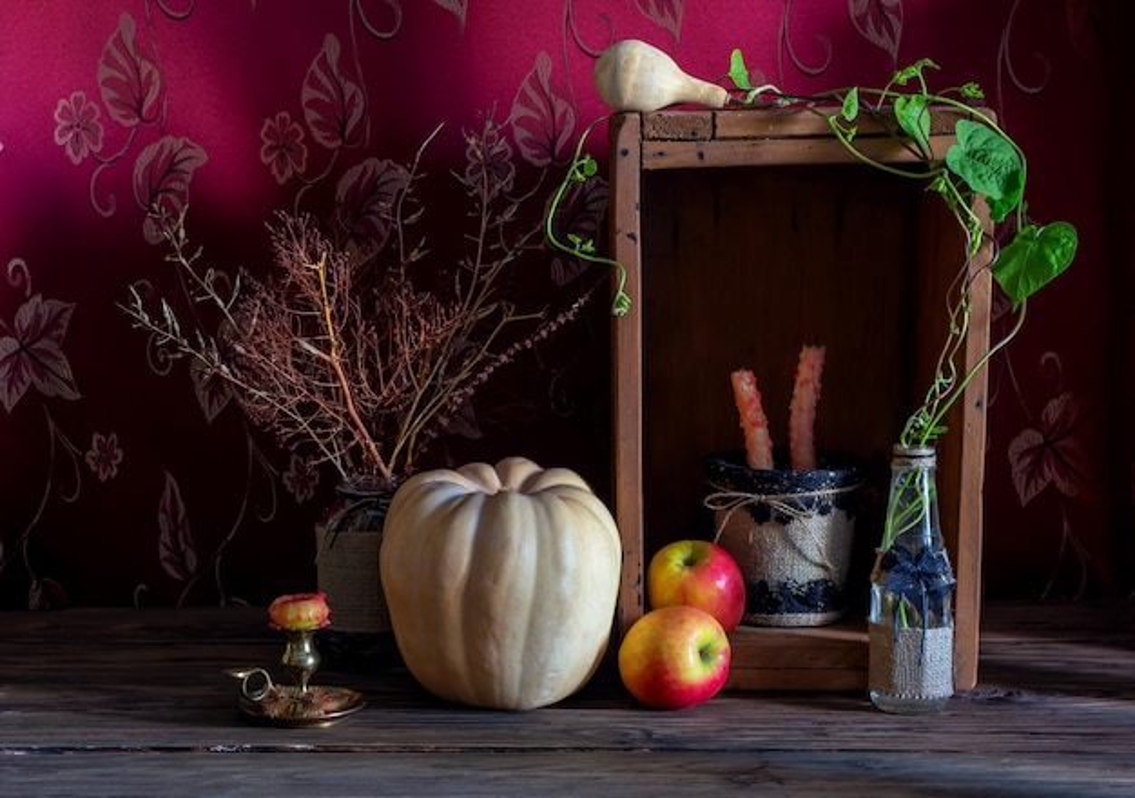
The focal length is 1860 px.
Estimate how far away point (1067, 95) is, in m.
1.542
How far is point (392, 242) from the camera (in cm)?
156.1
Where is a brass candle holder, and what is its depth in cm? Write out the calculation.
Pixel: (298, 671)
Endpoints: (292, 726), (298, 593)
Size in the image = √((298 − 292)² + (726 − 593)²) = 133 px
Actual size ≈ 9.2 cm
Distance from the camera = focal length × actual size ÷ size in the image = 1860 × 9.2 ÷ 133 = 128.7 cm
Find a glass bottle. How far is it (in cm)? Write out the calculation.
Pixel: (911, 595)
Endpoints: (911, 713), (912, 448)
Size in the image = √((912 − 911)² + (713 − 448)²) = 265 px
Actual size ≈ 18.5 cm
Distance from the camera = focal length × actual size ÷ size in the image = 1860 × 18.5 ÷ 265 = 129.8 cm
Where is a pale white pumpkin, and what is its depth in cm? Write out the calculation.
Pixel: (501, 581)
Endpoints: (468, 465), (535, 706)
Size in the image = √((535 − 468)² + (706 − 465)²) = 250 px
Actual size ≈ 17.3 cm
Distance from the camera = focal length × actual size ÷ size in the image = 1860 × 17.3 ÷ 250 = 128.7 cm
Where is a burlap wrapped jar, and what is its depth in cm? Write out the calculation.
Pixel: (787, 534)
Endpoints: (744, 452), (814, 624)
Size in the image = √((814 − 744)² + (624 − 452)²) = 186 px
Actual size ≈ 13.7 cm
Distance from the camera = focal length × actual size ÷ size in the image = 1860 × 13.7 ÷ 186 = 137.0 cm
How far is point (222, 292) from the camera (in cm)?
157.2
